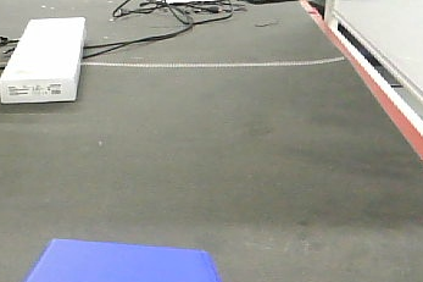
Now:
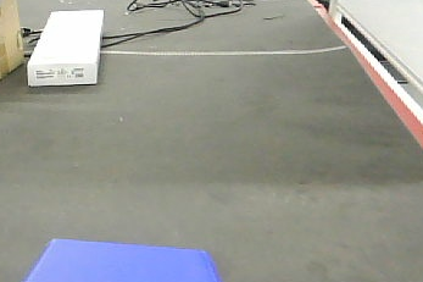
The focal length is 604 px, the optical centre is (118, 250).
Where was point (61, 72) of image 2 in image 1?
[36, 88]
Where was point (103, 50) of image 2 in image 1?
[84, 62]
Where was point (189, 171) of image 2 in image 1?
[175, 209]
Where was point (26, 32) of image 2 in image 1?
[2, 41]
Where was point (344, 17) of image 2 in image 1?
[340, 24]
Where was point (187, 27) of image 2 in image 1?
[174, 35]
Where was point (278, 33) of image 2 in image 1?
[271, 42]
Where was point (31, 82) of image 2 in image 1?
[3, 99]
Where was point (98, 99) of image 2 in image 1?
[75, 119]
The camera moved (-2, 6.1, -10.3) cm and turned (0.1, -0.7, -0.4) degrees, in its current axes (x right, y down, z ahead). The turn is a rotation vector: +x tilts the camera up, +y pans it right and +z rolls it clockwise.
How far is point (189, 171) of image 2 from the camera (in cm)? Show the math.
In image 1: (175, 209)
Lens distortion: small
Corrected for the turn = (175, 209) rotated by (-0.1, 0.7, 0.4) degrees = (183, 210)
Parallax in y = 210 − 171 = 39 px
Pixels from centre = 210 − 250 = -40 px
Depth = (focal length × move down − pixels from centre × move ahead) ÷ parallax = (604 × 6.1 − (-40) × (-10.3)) ÷ 39 = (3684.4 − 412) ÷ 39 = 3272.4 ÷ 39 = 83.9 cm
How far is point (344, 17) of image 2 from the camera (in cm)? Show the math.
In image 1: (340, 24)
Lens distortion: small
Corrected for the turn = (340, 24) rotated by (-0.1, 0.7, 0.4) degrees = (350, 26)
Parallax in y = 26 − 17 = 9 px, too small to triangulate
Estimated depth ≈ 174.4 cm
